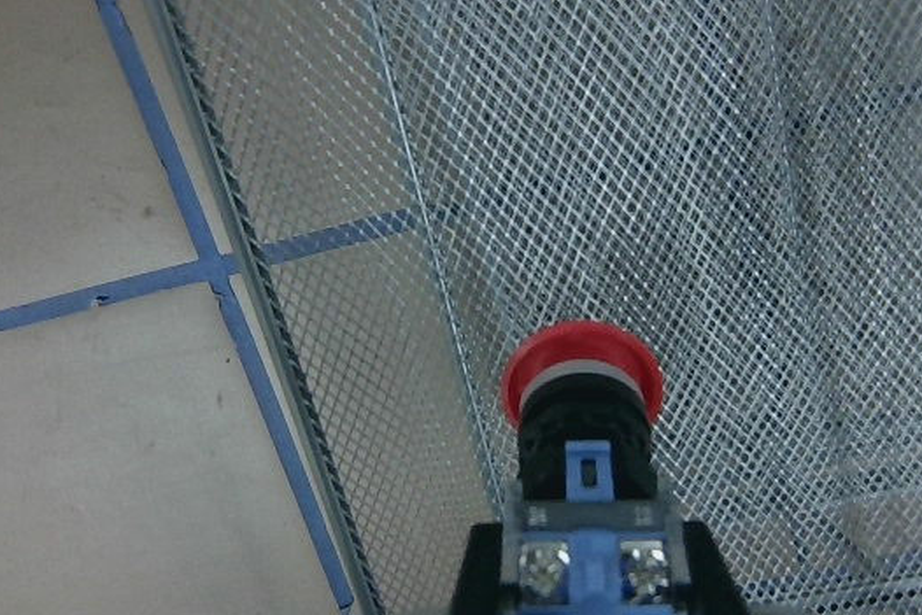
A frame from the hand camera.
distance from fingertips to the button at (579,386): 4.2 cm
